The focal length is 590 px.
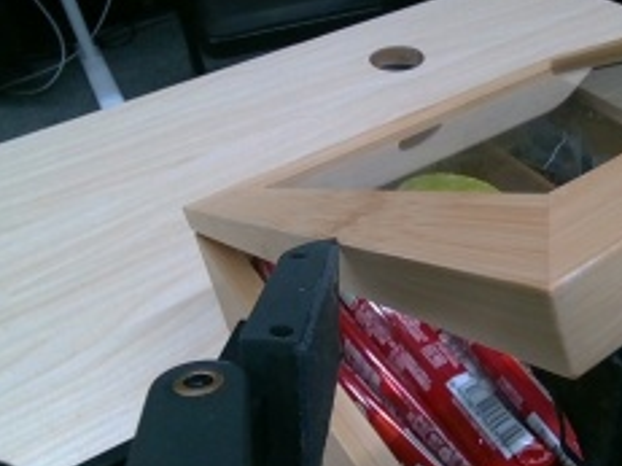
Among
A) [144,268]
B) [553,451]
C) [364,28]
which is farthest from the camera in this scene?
[364,28]

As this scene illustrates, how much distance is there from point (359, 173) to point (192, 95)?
286mm

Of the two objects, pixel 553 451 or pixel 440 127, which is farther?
pixel 440 127

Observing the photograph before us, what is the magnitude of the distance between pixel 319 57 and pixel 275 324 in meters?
0.501

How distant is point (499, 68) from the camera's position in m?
0.500

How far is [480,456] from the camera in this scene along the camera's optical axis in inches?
7.29

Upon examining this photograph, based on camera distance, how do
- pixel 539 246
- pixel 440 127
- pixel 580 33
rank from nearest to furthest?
pixel 539 246, pixel 440 127, pixel 580 33

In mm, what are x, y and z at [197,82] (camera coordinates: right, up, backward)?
(-96, 131, -536)

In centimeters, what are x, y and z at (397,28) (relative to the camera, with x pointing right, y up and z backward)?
(8.7, 20.2, -58.0)

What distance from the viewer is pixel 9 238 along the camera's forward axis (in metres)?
0.405

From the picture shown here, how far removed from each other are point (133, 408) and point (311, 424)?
0.792 ft

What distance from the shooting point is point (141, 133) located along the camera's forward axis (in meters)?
0.482

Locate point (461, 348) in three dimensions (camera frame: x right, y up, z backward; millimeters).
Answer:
(57, -43, -212)

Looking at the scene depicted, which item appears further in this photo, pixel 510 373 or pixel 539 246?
pixel 510 373

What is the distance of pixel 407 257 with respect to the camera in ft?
0.302

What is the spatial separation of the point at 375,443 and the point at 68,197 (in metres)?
0.323

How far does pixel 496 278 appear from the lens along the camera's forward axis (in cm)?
7.3

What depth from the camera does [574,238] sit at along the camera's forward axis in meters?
0.074

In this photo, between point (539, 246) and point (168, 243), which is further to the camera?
point (168, 243)

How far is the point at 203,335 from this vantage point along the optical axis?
321 millimetres

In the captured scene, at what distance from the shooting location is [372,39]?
1.853 ft

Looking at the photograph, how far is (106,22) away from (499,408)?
2.258 metres

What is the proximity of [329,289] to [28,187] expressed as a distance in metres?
0.408
